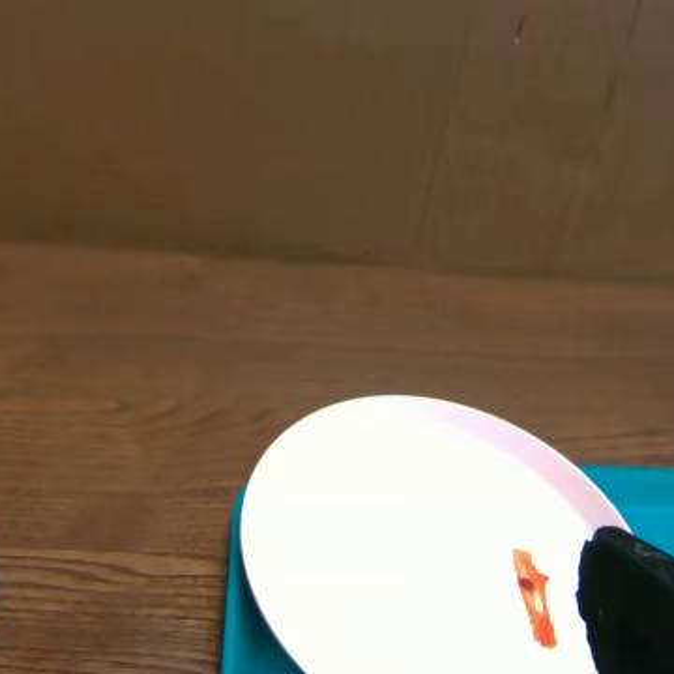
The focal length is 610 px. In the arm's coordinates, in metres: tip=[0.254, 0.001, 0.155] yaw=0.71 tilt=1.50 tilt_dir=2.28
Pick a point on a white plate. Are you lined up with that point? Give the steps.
White plate: at (403, 487)
Spot straight below the gripper: below the picture
Offset right in the picture ≈ 0.075 m
Offset up in the picture ≈ 0.177 m
Picture right, in the arm's axes = (cos(yaw), sin(yaw)) = (cos(0.71), sin(0.71)) = (0.758, 0.652)
Picture up, in the arm's axes = (-sin(yaw), cos(yaw)) = (-0.652, 0.758)
Move = offset right * picture right + offset up * picture up = 0.075 * (0.758, 0.652) + 0.177 * (-0.652, 0.758) = (-0.059, 0.183) m
Goal = tip + move = (0.254, 0.001) + (-0.059, 0.183) = (0.195, 0.184) m
Distance to move = sqrt((-0.059)^2 + 0.183^2) = 0.192 m
Lined up (within 0.02 m)? 0.192 >= 0.02, so no
